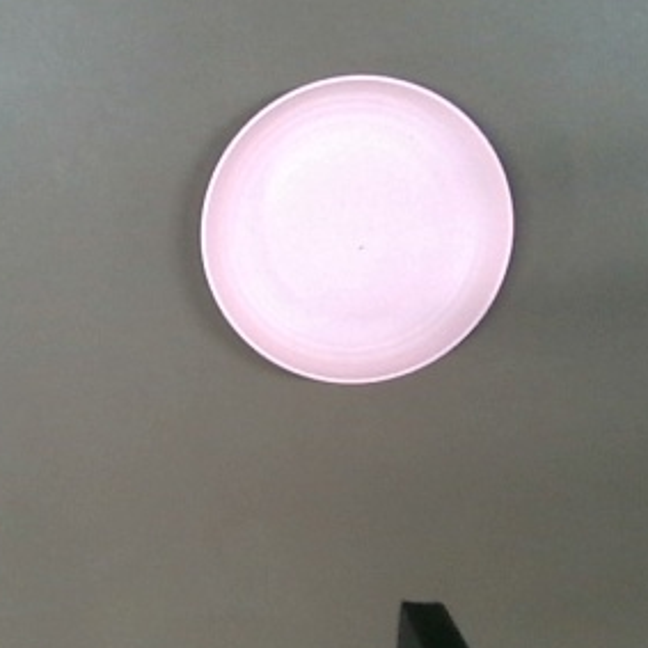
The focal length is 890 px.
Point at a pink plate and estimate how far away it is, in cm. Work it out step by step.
Position in the image: (356, 218)
Endpoints: (202, 230), (511, 230)
Span in pixels = 511 - 202 = 309 px
Actual span: about 19.8 cm
Depth = focal length * actual span / span in pixels = 890 * 19.8 / 309 = 57.0 cm
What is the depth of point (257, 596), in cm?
66.1
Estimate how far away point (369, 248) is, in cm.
58.9
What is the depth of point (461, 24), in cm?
55.9
